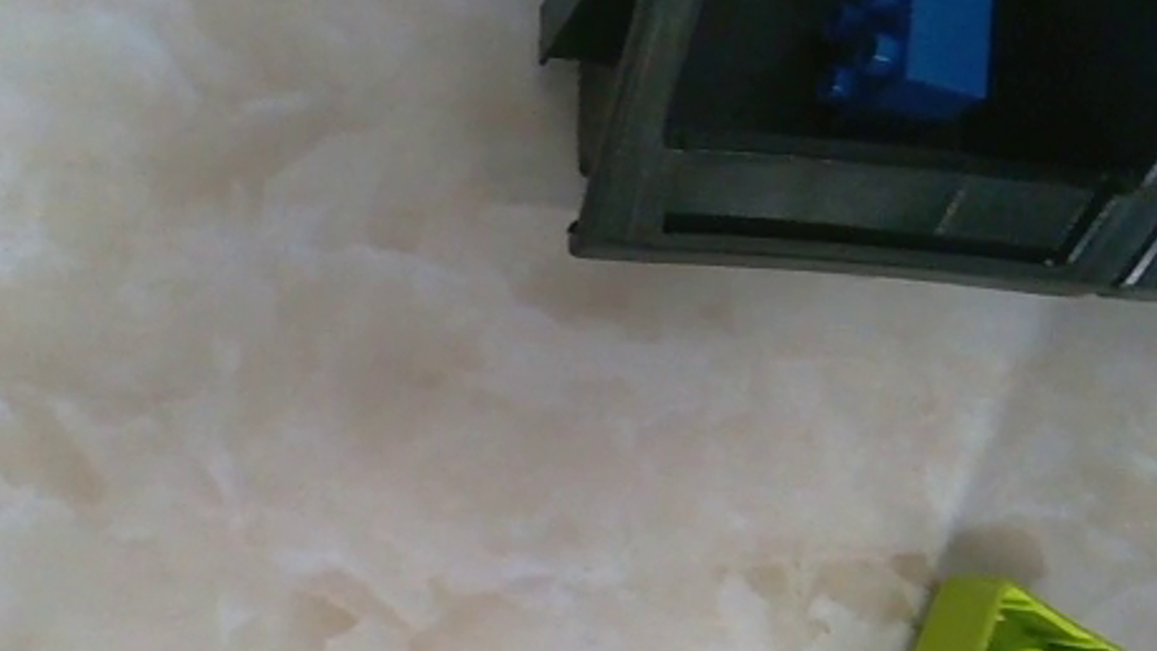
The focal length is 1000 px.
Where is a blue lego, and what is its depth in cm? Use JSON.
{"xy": [912, 41], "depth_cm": 21.1}
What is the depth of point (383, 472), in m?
0.205
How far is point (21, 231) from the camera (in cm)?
19.9
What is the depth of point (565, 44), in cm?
21.5
